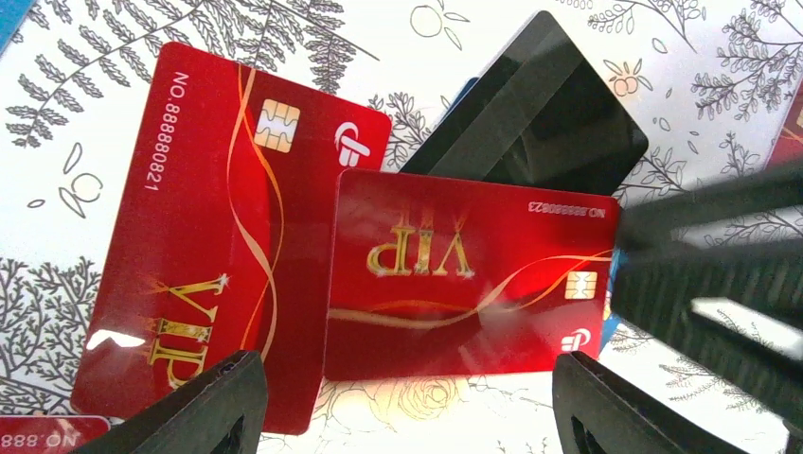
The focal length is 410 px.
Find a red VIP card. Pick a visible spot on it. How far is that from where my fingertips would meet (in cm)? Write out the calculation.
Where the fingertips would meet: at (411, 373), depth ≈ 9.5 cm
Red VIP card: at (216, 283), depth ≈ 9.6 cm
Ahead = object depth - fingertip depth = 9.6 - 9.5 = 0.1 cm
Right of the fingertips ≈ -4.6 cm
Down from the fingertips ≈ -2.1 cm
Total distance = √(ahead² + right² + down²) = √(0.1² + (-4.6)² + (-2.1)²) = 5.1 cm
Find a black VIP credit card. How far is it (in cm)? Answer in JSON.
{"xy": [536, 130], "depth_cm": 11.5}
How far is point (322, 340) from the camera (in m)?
0.105
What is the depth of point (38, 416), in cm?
8.9
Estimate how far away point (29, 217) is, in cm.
8.5
